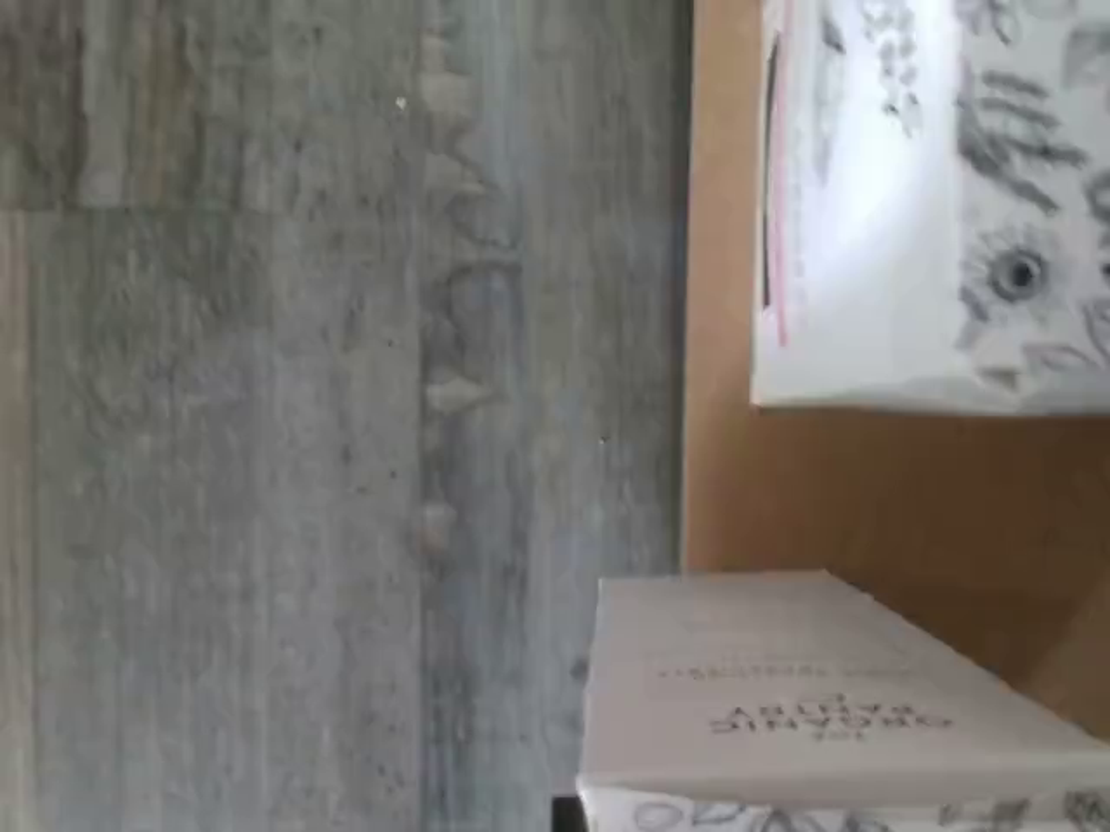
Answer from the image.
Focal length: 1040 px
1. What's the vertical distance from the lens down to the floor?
The lens's height over the floor is 39.0 centimeters.
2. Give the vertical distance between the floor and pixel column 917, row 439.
Pixel column 917, row 439 is 7.4 centimeters above the floor.
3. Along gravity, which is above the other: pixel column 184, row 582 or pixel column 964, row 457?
The one that's higher is pixel column 964, row 457.
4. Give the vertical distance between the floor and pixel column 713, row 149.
Relative to the floor, the height of pixel column 713, row 149 is 7.0 centimeters.
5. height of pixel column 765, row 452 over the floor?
Pixel column 765, row 452 is 7.2 centimeters above the floor.
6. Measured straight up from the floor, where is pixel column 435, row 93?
Measured up from the floor, pixel column 435, row 93 is at 0.0 centimeters.
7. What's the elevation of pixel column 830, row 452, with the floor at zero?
Relative to the floor, the height of pixel column 830, row 452 is 7.3 centimeters.
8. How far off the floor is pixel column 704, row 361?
Measured up from the floor, pixel column 704, row 361 is at 6.9 centimeters.
